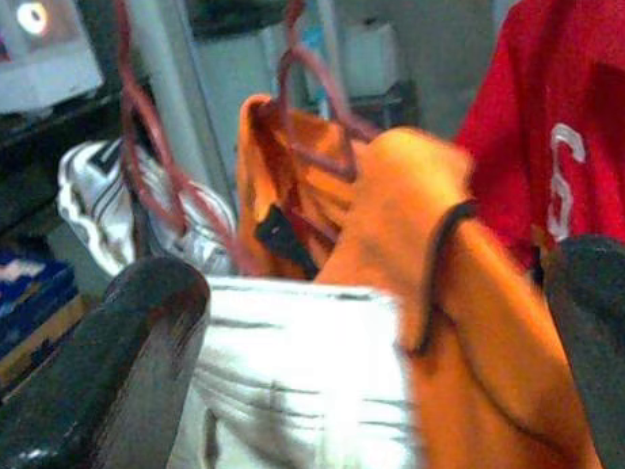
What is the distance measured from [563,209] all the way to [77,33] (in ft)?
3.68

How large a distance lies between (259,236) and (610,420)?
9.63 inches

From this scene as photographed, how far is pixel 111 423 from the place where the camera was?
66mm

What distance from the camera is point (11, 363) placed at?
928mm

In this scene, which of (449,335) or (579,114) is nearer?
(449,335)

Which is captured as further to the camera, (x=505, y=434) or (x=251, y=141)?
(x=251, y=141)

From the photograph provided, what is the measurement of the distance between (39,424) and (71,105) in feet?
4.06

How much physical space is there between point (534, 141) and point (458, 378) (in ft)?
0.94

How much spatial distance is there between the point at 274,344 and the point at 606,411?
0.12 meters

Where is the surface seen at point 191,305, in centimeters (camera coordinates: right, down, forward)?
(-2.1, 1.2, 9.5)

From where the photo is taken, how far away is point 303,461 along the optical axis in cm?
17.1

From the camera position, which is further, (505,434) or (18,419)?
(505,434)

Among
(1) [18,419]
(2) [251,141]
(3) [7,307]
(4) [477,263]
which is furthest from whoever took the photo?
(3) [7,307]

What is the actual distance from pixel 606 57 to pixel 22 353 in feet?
3.18

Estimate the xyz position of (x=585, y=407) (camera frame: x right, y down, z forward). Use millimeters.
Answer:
(45, 29, 88)

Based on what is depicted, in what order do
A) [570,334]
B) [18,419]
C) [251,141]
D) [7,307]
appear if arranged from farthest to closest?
[7,307]
[251,141]
[570,334]
[18,419]

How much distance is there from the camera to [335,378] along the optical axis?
0.556 feet

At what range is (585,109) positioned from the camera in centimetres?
33.2

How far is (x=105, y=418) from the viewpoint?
65 millimetres

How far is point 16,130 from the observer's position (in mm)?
1050

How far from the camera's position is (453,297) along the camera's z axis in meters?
0.18

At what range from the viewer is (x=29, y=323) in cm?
95.9

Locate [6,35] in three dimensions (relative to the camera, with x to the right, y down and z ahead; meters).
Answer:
(-0.567, -0.368, 1.048)
